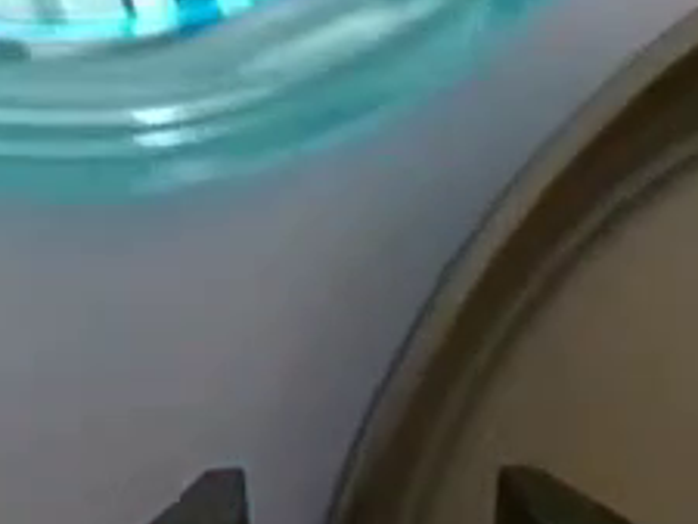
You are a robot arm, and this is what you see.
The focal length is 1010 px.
- For this photo, is the spot at pixel (187,221) or the spot at pixel (690,262) closer to the camera?
a. the spot at pixel (187,221)
b. the spot at pixel (690,262)
- a. the spot at pixel (187,221)
- From the camera, how far is the spot at pixel (184,376)?
a. 4.5 in
b. 2.5 in
c. 8.2 in
- a. 4.5 in
- Compute the norm of the vector from the spot at pixel (54,10) to the spot at pixel (184,376).
a. 1.0 in
b. 1.7 in
- b. 1.7 in
